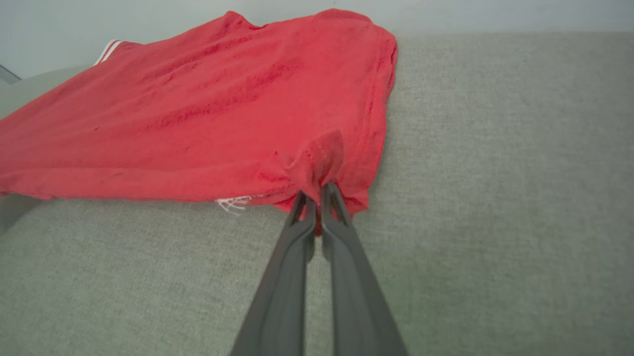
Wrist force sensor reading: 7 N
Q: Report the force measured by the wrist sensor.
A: The wrist sensor measures a force of 7 N.
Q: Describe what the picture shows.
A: A gripper with two dark fingers is pinching the edge of a piece of red cloth spread on a greyish surface.
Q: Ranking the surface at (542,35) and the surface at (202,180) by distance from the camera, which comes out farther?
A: The surface at (542,35).
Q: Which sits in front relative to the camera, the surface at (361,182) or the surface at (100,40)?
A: The surface at (361,182).
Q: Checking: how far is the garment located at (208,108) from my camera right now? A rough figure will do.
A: Approx. 0.21 m.
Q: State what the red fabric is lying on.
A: The red fabric is lying on a greyish, textured surface.
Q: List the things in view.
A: Red cloth, gripper fingers, greyish surface
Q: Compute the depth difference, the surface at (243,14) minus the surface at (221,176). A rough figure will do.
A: Approx. 0.24 m.
